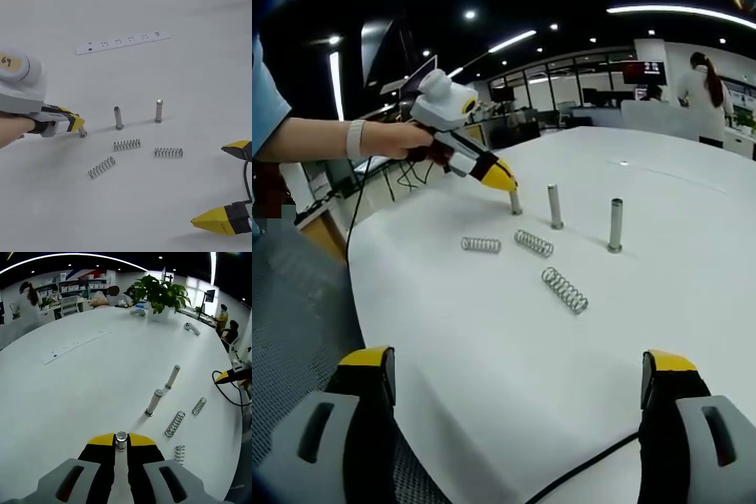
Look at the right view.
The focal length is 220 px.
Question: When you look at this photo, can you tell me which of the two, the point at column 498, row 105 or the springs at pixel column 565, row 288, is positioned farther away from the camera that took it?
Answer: point at column 498, row 105

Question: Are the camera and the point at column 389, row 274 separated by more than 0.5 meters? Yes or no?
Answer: No

